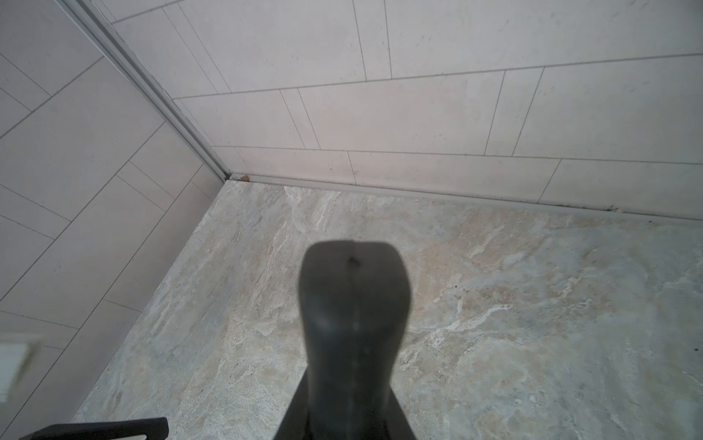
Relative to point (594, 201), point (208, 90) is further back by 4.0 in.
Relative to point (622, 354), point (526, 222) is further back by 4.0 in.
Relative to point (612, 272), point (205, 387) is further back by 3.1 in.
